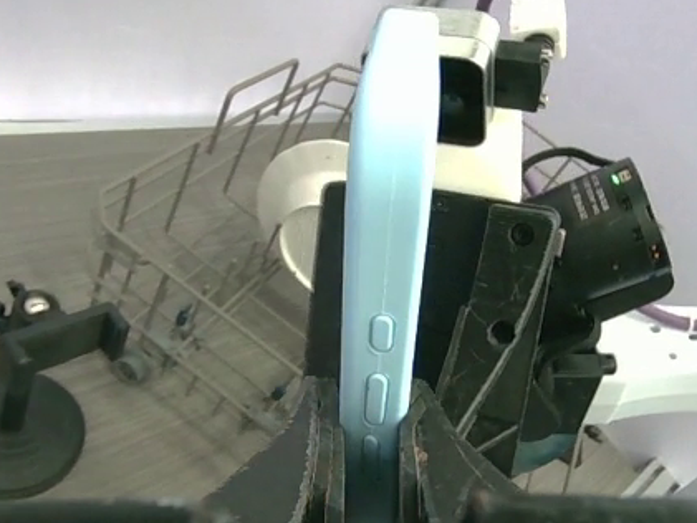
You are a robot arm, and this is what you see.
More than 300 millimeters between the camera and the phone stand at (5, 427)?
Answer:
Yep.
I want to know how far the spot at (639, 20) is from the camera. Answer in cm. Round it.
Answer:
81 centimeters.
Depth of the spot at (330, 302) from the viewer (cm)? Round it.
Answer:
21 centimeters.
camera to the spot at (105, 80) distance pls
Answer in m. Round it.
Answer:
0.83 meters.
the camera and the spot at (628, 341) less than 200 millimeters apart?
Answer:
Nope.
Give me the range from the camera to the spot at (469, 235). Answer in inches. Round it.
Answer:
9 inches.
